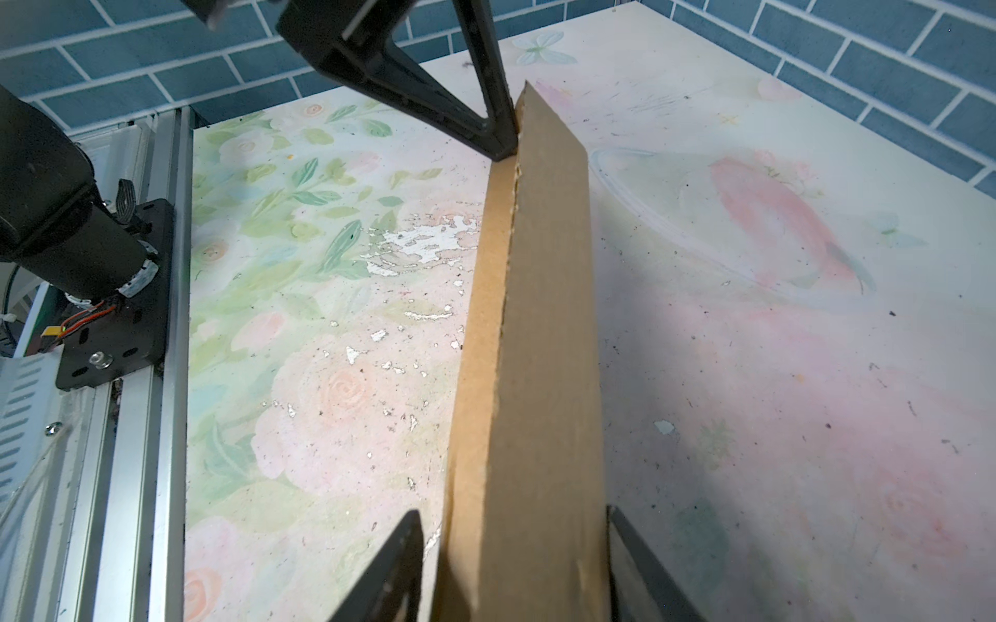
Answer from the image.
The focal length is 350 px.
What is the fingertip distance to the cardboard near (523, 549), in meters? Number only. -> 0.024
